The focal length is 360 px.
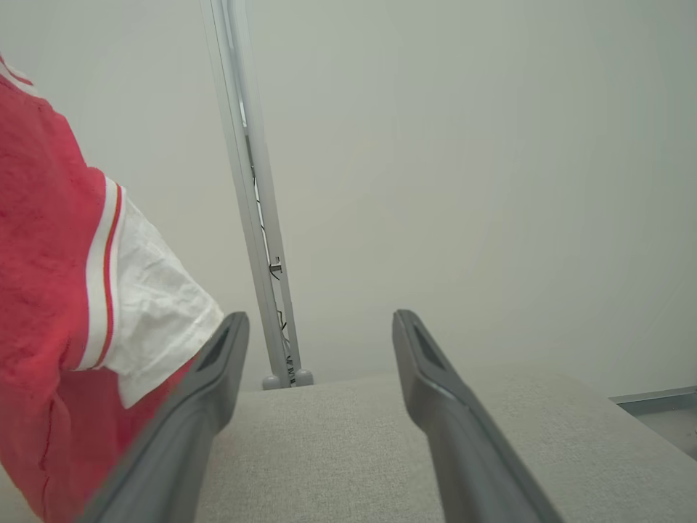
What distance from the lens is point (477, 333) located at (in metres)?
0.786

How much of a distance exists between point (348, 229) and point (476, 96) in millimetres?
338

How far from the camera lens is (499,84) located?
66.7cm

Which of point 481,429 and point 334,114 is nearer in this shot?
point 481,429

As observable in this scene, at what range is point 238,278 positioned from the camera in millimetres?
716

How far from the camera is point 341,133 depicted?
0.672 m

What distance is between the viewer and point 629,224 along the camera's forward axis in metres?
0.742

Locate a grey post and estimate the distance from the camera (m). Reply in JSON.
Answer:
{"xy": [258, 218], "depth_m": 0.695}

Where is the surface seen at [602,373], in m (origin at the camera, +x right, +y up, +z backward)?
(0.558, -0.248, -0.825)

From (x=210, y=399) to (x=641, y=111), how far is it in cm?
89.4

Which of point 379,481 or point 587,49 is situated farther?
point 587,49

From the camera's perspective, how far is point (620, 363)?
82.0cm

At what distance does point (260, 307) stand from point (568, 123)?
0.691m

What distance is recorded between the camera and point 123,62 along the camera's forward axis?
1.981 ft

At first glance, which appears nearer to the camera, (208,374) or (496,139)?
(208,374)

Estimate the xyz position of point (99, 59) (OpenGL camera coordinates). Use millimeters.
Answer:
(-452, 369, -599)

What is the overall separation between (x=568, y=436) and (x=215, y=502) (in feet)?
1.112

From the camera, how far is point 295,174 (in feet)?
2.245

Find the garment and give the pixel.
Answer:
[4,239]
